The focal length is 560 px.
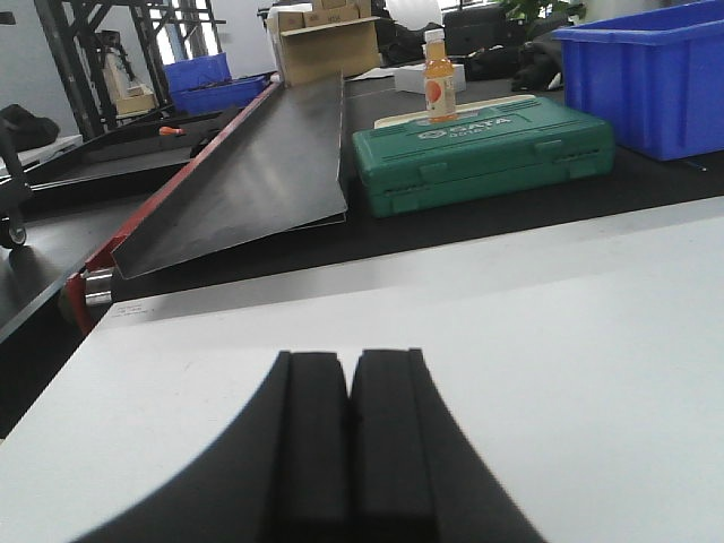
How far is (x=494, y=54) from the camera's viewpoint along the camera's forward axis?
1807 millimetres

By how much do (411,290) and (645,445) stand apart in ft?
1.03

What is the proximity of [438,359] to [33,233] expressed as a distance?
1.33 meters

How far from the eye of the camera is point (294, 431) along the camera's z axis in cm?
9.2

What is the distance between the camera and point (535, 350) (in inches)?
19.89

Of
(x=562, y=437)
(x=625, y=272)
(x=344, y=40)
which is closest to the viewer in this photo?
(x=562, y=437)

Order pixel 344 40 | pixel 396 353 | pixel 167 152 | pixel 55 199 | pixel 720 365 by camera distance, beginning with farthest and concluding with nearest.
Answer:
pixel 344 40 → pixel 167 152 → pixel 55 199 → pixel 720 365 → pixel 396 353

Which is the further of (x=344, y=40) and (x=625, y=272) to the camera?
(x=344, y=40)

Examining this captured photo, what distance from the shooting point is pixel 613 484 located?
0.36 metres

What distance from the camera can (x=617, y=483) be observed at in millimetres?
359

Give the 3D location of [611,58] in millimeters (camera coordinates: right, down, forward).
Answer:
(388, -279, 833)

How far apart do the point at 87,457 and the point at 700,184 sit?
0.78 meters

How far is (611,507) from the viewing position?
344mm

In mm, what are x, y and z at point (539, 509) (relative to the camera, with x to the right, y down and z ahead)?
(119, 164, 352)

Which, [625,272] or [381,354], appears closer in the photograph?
[381,354]

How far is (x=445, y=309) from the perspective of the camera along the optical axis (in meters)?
0.60

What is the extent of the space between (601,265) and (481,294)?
0.14 meters

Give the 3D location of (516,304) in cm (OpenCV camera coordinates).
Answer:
(17.5, 6.1, 58.4)

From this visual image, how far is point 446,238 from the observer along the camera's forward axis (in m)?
0.76

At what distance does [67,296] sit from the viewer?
2.631 feet

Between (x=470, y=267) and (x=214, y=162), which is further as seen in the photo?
(x=214, y=162)

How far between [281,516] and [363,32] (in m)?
2.83

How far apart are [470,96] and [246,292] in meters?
1.09
